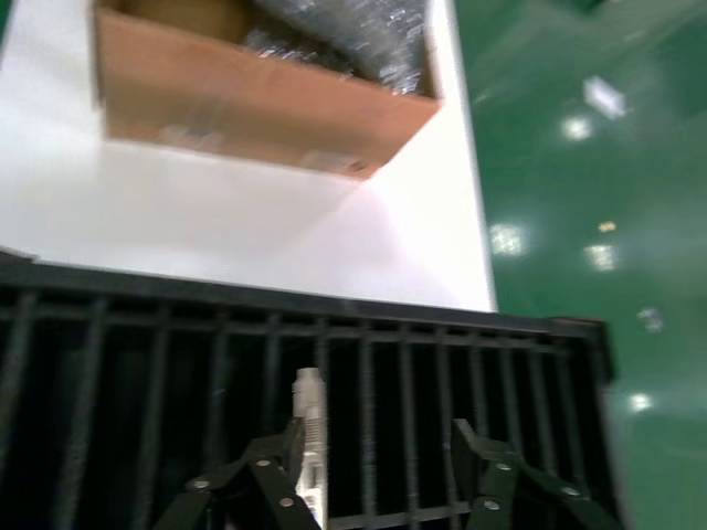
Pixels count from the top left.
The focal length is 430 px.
| closer: point <598, 187> or point <56, 61> | point <56, 61> |
| point <436, 377> depth (inches) | 15.3 |
| point <643, 87> depth from viewpoint (inches) | 106.3 |
